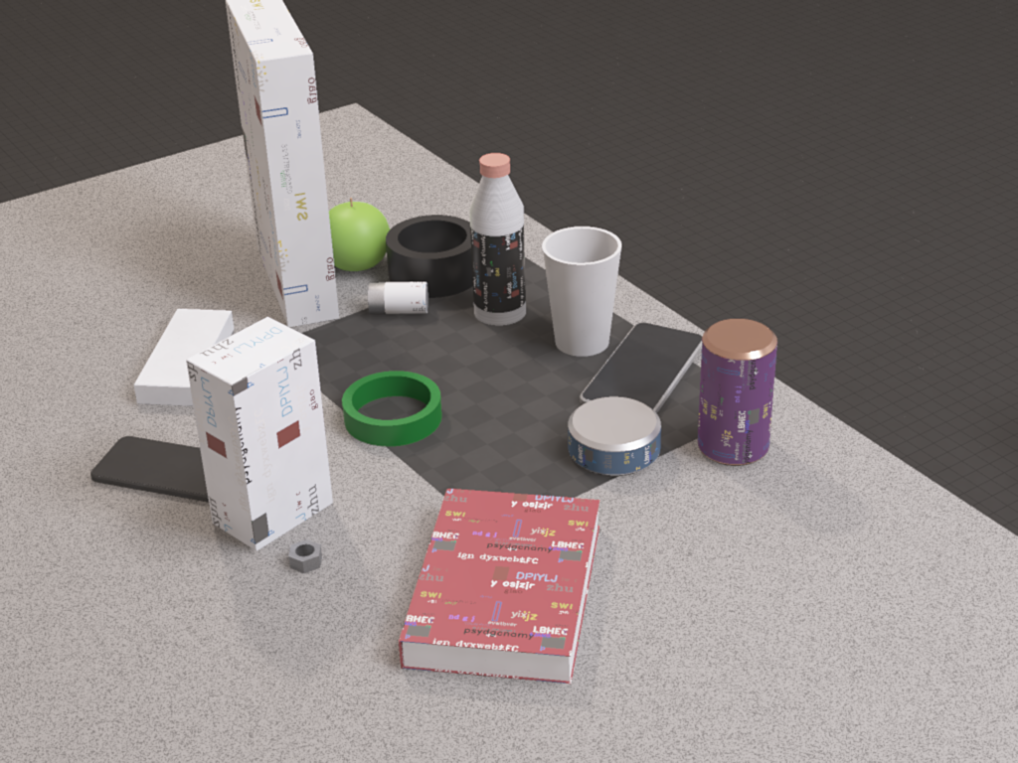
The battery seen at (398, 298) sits 1.69 m from the camera.
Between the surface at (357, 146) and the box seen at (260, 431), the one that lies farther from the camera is the surface at (357, 146).
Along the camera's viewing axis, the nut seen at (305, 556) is 1.36 m out.
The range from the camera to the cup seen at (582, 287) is 1.58 m.
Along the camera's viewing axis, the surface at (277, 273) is 1.69 m out.
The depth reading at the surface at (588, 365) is 1.62 m.
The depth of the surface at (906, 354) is 2.85 m.
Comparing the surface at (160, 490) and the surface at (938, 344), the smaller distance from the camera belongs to the surface at (160, 490).
